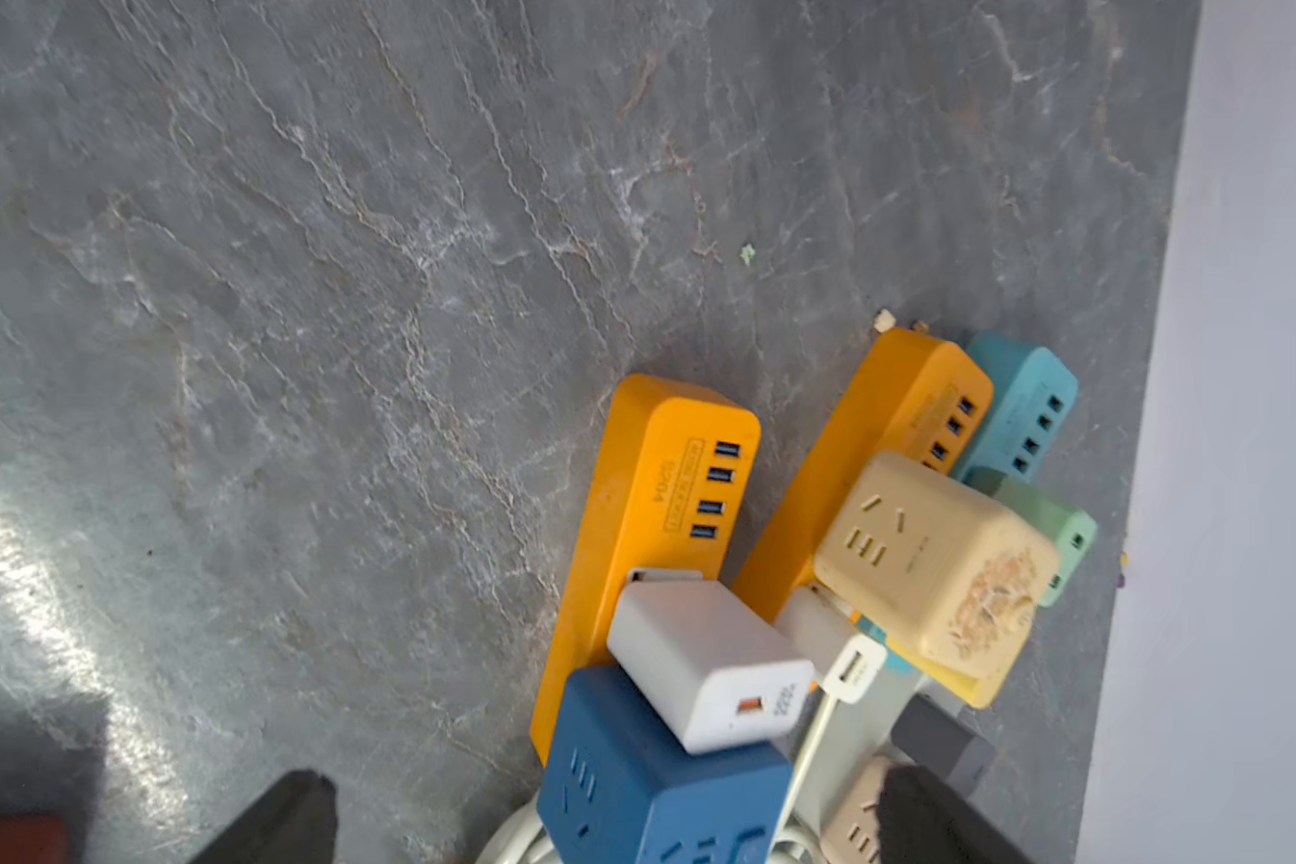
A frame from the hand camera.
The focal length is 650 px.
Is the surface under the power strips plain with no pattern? No, it has a marble-like pattern of pale veins.
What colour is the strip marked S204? It is orange.
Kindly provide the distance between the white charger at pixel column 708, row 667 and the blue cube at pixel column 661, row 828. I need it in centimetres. 4.5
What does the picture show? Several colourful power strips, cube-shaped sockets and chargers are clustered on a grey, marble-patterned surface, with dark gripper tips at the bottom edge.
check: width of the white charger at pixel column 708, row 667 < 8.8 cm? yep
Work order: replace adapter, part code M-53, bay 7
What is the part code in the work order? The part code is M-53.
